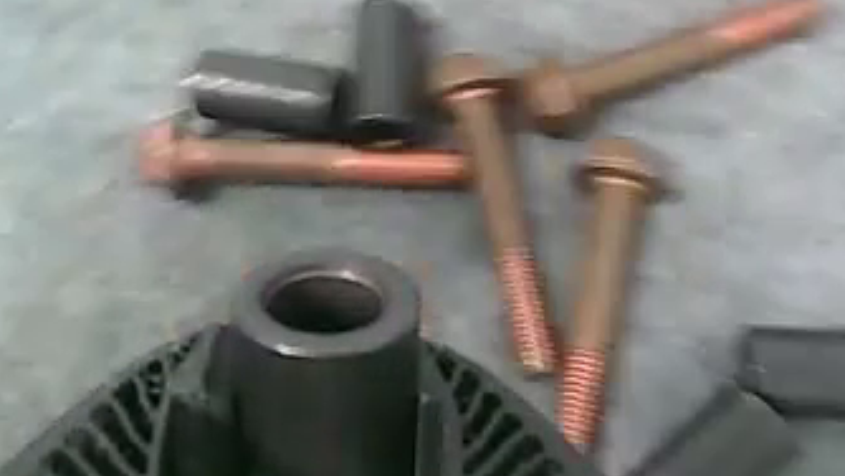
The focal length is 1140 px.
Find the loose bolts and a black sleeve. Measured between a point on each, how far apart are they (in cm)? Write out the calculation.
Loose bolts: pixel (499, 219), depth ≈ 25.0 cm
Black sleeve: pixel (325, 457), depth ≈ 11.8 cm
Gap in the image plane ≈ 3.7 cm
Depth gap = 25.0 - 11.8 = 13.2 cm
Distance = √(gap in the image plane² + depth gap²) = √(3.7² + 13.2²) = 13.7 cm
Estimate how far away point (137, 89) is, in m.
0.287
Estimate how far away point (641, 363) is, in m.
0.242
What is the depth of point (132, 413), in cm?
11.6
